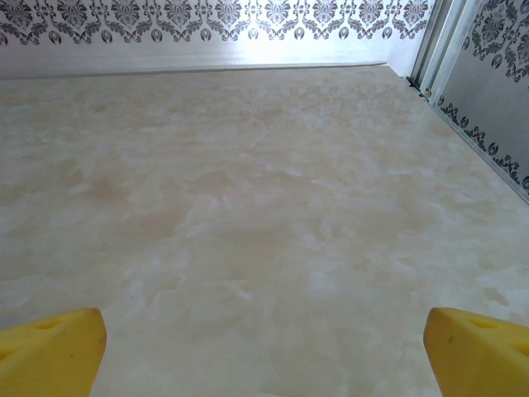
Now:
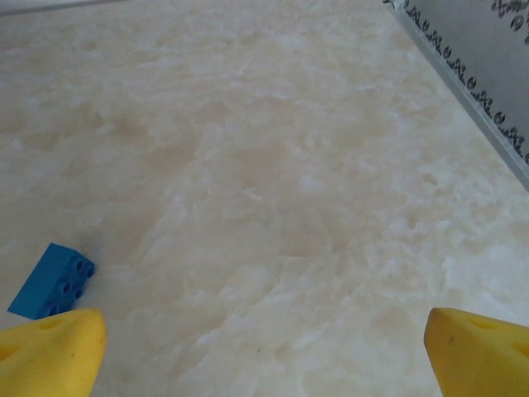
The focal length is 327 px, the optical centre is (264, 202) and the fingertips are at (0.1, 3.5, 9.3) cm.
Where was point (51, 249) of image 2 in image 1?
out of view
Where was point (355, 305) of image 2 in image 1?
out of view
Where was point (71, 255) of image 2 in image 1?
out of view
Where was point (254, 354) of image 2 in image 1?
out of view
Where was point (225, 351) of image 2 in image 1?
out of view
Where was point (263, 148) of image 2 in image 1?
[264, 230]
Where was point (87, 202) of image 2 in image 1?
[19, 273]
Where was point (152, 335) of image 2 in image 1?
out of view
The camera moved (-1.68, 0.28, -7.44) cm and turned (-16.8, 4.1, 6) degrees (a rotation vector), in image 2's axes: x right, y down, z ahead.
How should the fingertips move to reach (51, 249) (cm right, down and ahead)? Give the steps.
In image 1: out of view, so can't triangulate
Estimated depth ≈ 22.0 cm
Right of the camera ≈ -14.6 cm
Down from the camera ≈ 3.2 cm
From the fingertips = (right, down, depth) − fingertips = (-14.6, 3.2, 22.0) − (0.1, 3.5, 9.3) = (-14.7, -0.3, 12.7) cm
Would the fingertips close on that exact spot? no
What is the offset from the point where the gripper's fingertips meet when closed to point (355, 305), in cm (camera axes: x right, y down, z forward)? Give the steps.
In image 1: out of view, so can't triangulate
Estimated depth ≈ 23.8 cm
Right of the camera = (x − centre x) × depth ÷ focal length = (355 − 264) × 23.8 ÷ 327 = 6.6 cm
Down from the camera = (y − centre y) × depth ÷ focal length = (305 − 202) × 23.8 ÷ 327 = 7.5 cm
From the fingertips = (right, down, depth) − fingertips = (6.6, 7.5, 23.8) − (0.1, 3.5, 9.3) = (6.5, 4.0, 14.5) cm
Would the fingertips close on that exact spot? no
